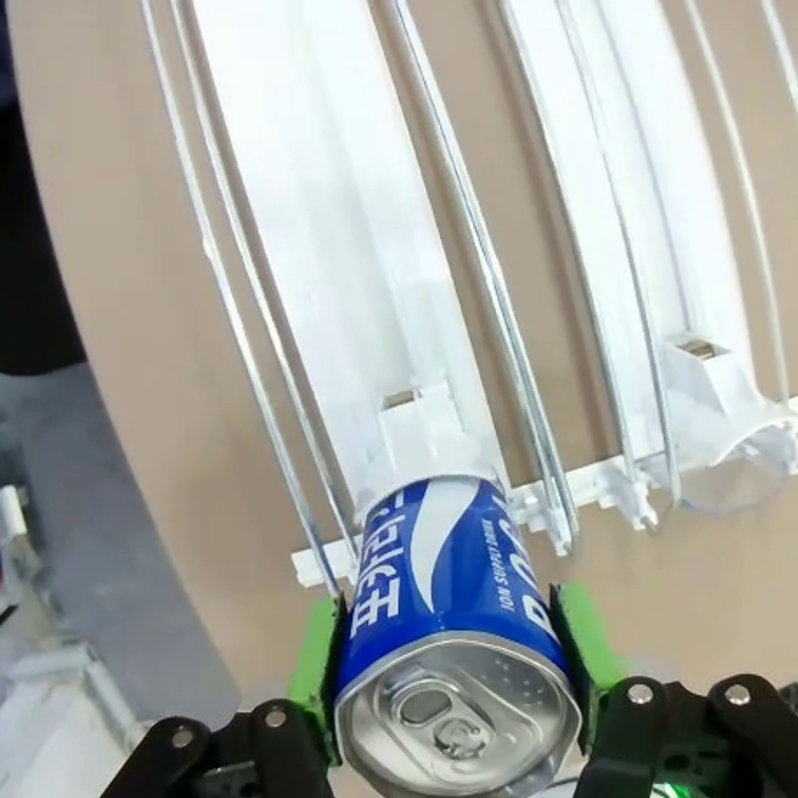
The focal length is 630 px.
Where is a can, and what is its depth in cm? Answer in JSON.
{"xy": [454, 708], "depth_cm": 11.6}
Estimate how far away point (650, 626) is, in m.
0.293
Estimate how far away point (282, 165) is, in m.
0.216
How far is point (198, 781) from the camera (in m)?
0.093
